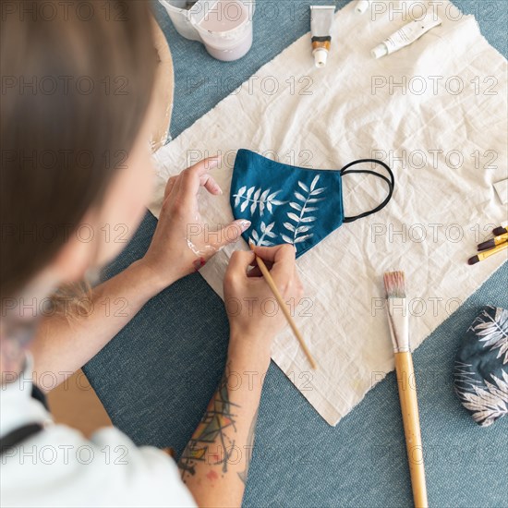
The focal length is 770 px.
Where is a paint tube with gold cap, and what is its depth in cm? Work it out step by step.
Pixel: (321, 31)
Edge pixels: (320, 66), (322, 6)
Size in pixels = √((322 − 320)² + (66 − 6)²) = 60 px
Real size ≈ 8.0 cm
Distance = focal length × real size ÷ size in pixels = 770 × 8.0 ÷ 60 = 102.7 cm
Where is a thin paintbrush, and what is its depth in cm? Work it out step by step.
Pixel: (284, 308)
Edge pixels: (250, 244), (315, 369)
Size in pixels = √((315 − 250)² + (369 − 244)²) = 141 px
Real size ≈ 16.3 cm
Distance = focal length × real size ÷ size in pixels = 770 × 16.3 ÷ 141 = 89.0 cm
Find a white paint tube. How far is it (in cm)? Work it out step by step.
Pixel: (406, 35)
Edge pixels: (372, 55), (437, 17)
Size in pixels = √((437 − 372)² + (55 − 17)²) = 75 px
Real size ≈ 9.8 cm
Distance = focal length × real size ÷ size in pixels = 770 × 9.8 ÷ 75 = 100.6 cm
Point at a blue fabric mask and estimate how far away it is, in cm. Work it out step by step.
Pixel: (293, 199)
Edge pixels: (230, 199), (387, 201)
Size in pixels = √((387 − 230)² + (201 − 199)²) = 157 px
Real size ≈ 19.7 cm
Distance = focal length × real size ÷ size in pixels = 770 × 19.7 ÷ 157 = 96.6 cm
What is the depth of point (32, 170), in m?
0.605
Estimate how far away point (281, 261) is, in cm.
91.1
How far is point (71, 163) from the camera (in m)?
0.612
